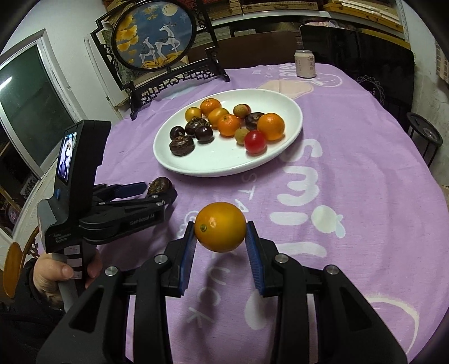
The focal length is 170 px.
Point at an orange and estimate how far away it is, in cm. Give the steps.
Pixel: (220, 224)
Endpoints: (194, 227), (246, 227)
Apparent size = 246 − 194 = 52 px
Real size ≈ 3.5 cm
Depth = focal length × real size / apparent size = 170 × 3.5 / 52 = 11.4 cm
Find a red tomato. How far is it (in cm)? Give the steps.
Pixel: (254, 142)
Endpoints: (250, 131), (258, 153)
Apparent size = √((258 − 250)² + (153 − 131)²) = 23 px
Real size ≈ 3.2 cm
Depth = focal length × real size / apparent size = 170 × 3.2 / 23 = 23.7 cm
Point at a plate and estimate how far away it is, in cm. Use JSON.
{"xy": [222, 157], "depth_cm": 25.2}
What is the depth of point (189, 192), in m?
0.232
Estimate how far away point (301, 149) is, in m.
0.224
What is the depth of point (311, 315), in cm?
8.8
